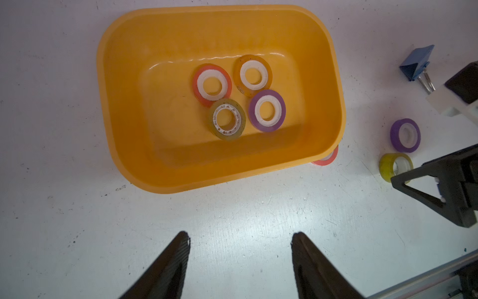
Teleop question: on the wrist feed, do I drive up or down to aim at the purple roll at (266, 96)? Use a full sentence. In the camera picture, the vertical way to aim at the purple roll at (266, 96) is up.
Euclidean distance, fingertips → the shallow yellow-orange plastic tray at (168, 155)? (Unit: meters) Use a full sentence. The shallow yellow-orange plastic tray at (168, 155) sits 0.157 meters from the gripper's fingertips.
If I wanted my jaws lined up with the purple roll at (266, 96), how far would I slide sideways? (Unit: meters) Use a full sentence. The left/right displacement of the purple roll at (266, 96) relative to the tool tip is 0.038 meters right.
